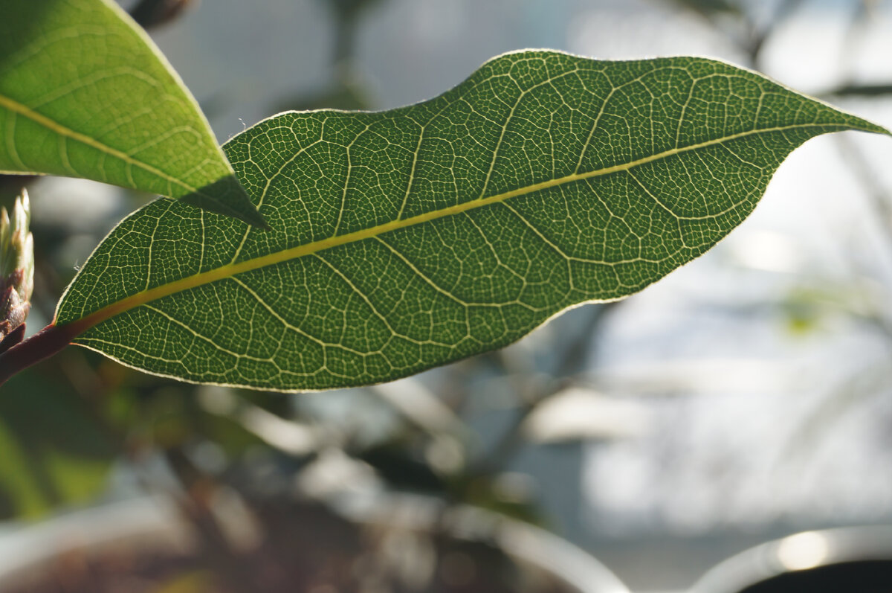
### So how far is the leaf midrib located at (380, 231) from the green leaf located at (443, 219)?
0.6 centimetres

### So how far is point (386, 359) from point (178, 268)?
2.2 centimetres

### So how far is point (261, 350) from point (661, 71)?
4.6 centimetres

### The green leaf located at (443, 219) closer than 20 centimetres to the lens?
Yes

